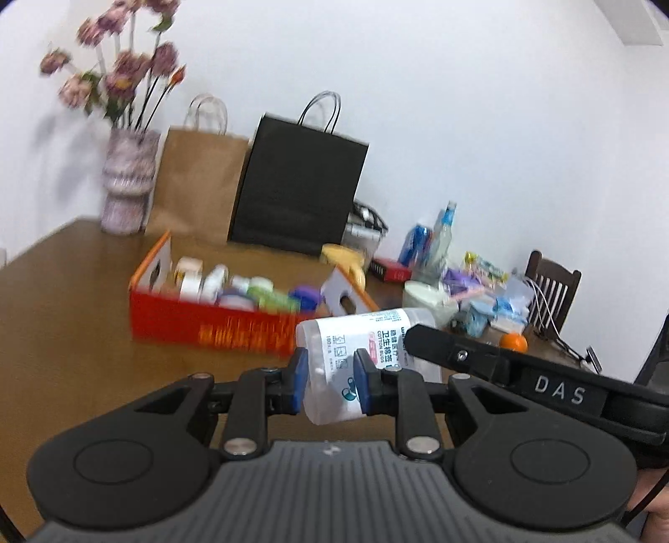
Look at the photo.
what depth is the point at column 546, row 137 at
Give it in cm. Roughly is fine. The point at column 546, row 137 sits about 90 centimetres away.
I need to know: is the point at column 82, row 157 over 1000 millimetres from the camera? No.
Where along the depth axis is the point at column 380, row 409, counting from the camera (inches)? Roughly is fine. I'd say 4 inches.
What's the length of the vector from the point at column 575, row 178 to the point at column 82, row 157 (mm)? Looks like 1786 millimetres.
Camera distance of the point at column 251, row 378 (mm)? It's 97 millimetres away.
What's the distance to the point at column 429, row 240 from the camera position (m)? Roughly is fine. About 0.89 metres from the camera.
